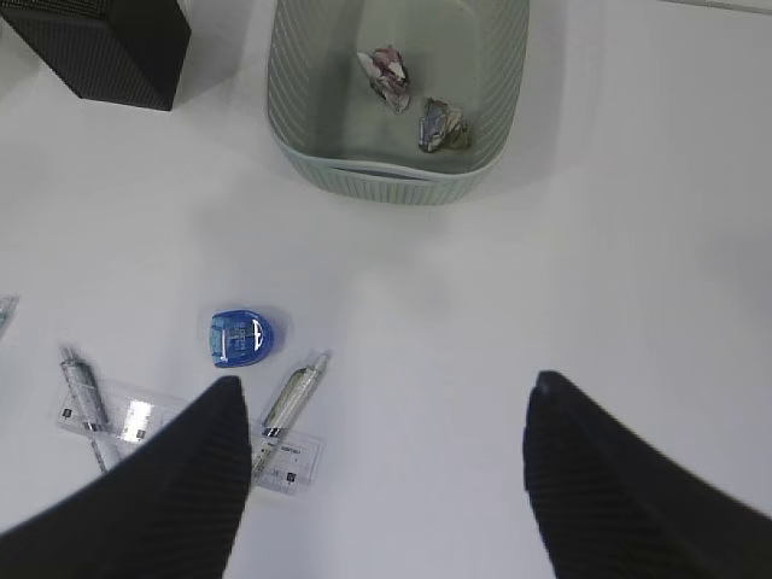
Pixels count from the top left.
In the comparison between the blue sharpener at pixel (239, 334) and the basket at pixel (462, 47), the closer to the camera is the blue sharpener.
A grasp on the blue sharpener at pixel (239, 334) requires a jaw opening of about 4.1 cm.
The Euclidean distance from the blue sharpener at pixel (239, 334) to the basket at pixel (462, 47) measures 27.5 cm.
